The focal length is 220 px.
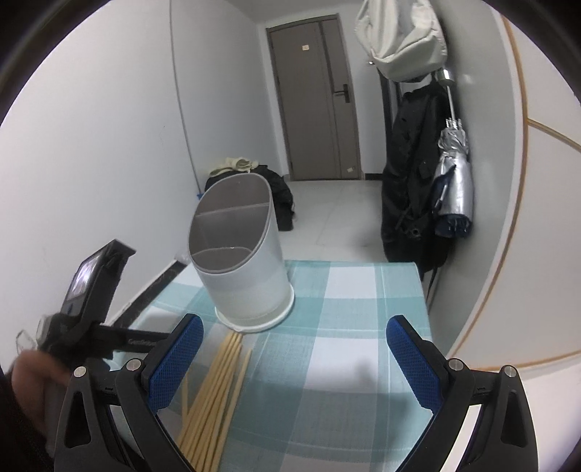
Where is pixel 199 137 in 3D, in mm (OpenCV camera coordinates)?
(-644, -752, 1233)

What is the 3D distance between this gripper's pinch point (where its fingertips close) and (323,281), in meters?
0.219

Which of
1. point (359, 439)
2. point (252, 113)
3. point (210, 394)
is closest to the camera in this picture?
point (359, 439)

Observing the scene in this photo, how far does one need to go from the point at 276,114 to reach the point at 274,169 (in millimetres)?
657

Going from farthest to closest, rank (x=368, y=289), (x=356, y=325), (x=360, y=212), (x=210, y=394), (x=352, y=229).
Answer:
(x=360, y=212), (x=352, y=229), (x=368, y=289), (x=356, y=325), (x=210, y=394)

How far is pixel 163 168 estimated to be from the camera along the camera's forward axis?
3.338 ft

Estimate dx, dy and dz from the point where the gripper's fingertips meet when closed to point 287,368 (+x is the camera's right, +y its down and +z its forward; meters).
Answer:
(-0.011, 0.092, 0.092)

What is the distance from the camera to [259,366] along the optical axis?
227mm

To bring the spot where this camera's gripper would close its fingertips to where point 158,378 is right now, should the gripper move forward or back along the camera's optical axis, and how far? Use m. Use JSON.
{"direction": "back", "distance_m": 0.070}

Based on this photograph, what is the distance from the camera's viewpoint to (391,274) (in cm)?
32.7

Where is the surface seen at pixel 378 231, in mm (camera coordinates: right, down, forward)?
(488, -120, 1284)

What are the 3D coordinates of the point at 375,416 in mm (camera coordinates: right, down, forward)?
(72, 152, 155)

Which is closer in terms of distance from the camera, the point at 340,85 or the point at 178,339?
the point at 178,339

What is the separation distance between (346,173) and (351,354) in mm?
2400

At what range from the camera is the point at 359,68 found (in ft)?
5.313

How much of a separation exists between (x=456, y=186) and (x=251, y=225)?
1.098 ft

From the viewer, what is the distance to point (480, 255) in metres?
0.285

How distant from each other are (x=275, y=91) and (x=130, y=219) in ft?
6.734

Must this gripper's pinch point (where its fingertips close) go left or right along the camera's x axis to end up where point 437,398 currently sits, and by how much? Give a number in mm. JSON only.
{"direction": "right", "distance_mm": 48}

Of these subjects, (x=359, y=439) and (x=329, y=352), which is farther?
(x=329, y=352)

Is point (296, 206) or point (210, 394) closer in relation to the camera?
point (210, 394)

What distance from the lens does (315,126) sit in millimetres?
2159

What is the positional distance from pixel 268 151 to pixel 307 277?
6.997ft

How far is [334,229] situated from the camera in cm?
139.8

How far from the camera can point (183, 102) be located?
3.404 ft

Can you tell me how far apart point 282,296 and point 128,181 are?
104.5cm

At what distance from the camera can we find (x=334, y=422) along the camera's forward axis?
159mm
